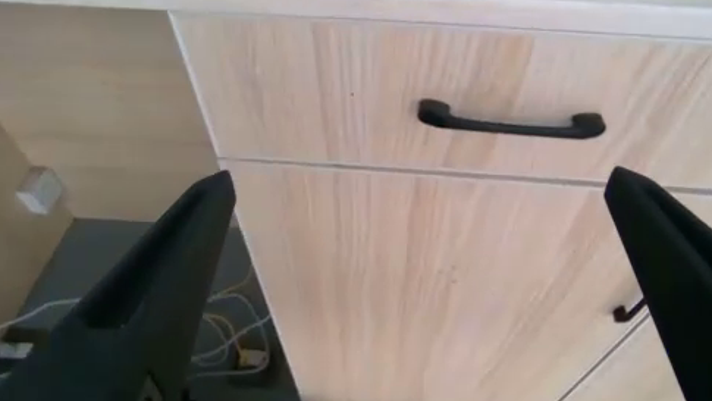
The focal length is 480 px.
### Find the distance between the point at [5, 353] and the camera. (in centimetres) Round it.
113 centimeters

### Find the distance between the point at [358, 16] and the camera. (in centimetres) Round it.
28 centimeters

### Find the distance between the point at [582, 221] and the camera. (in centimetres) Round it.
43 centimeters

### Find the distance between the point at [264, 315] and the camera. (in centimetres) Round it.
115 centimeters

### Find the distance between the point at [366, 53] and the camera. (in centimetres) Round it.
30 centimeters

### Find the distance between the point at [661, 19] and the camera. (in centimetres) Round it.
27 centimeters

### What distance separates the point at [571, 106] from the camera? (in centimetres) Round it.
32 centimeters

